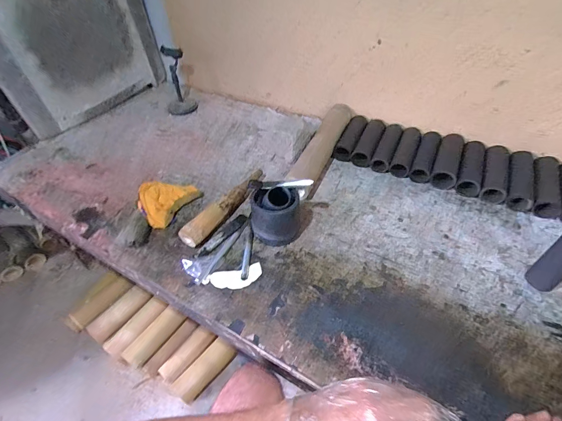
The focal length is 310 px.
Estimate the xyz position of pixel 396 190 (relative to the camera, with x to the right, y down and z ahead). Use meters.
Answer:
(0.302, -0.052, 0.796)

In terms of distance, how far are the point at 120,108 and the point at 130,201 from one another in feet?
1.559

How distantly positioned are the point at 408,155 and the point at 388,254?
1.059 feet

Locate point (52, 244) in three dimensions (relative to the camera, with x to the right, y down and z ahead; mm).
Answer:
(-960, 143, 1288)

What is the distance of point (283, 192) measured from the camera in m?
0.625

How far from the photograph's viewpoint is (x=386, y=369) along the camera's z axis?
0.496m

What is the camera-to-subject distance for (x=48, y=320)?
1243 mm

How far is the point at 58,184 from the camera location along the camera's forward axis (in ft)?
2.739

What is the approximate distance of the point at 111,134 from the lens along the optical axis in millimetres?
1022

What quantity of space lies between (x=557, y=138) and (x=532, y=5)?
1.019ft

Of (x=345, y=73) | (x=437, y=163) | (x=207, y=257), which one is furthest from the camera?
(x=345, y=73)

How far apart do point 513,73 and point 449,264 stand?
1.561 ft

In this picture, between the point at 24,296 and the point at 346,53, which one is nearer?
the point at 346,53

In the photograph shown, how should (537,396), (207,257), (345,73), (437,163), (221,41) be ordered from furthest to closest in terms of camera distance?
(221,41)
(345,73)
(437,163)
(207,257)
(537,396)

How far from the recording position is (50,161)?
34.68 inches

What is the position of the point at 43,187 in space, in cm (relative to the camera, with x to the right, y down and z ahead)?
(-64.4, -6.3, 83.1)

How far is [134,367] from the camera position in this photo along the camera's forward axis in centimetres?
94.3

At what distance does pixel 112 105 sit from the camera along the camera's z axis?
3.528 ft

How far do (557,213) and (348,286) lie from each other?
49.9 cm

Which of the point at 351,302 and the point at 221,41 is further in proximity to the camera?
the point at 221,41

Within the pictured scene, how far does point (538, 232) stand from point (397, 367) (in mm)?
464

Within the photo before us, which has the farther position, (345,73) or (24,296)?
(24,296)

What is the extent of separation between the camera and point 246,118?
3.574ft
